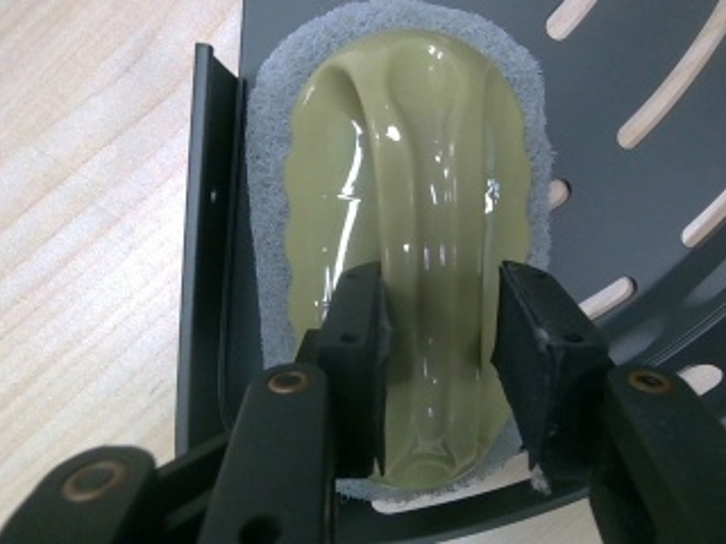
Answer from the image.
Query: Do you think pixel (382,239) or pixel (82,400) is closer to the camera?
Result: pixel (382,239)
Query: Do you think pixel (463,119) or pixel (615,107) is closer to the camera?
Result: pixel (463,119)
Query: Do you think pixel (325,155) or pixel (100,257) is closer to the camera?
Result: pixel (325,155)
Query: How far away does pixel (123,275) sit from the point where this was shot? (in centimetres) Just the number.
Result: 15.3
Query: Between pixel (100,257) and pixel (615,107), what's the distance? (in centimetres) Just the number.
Result: 16.4
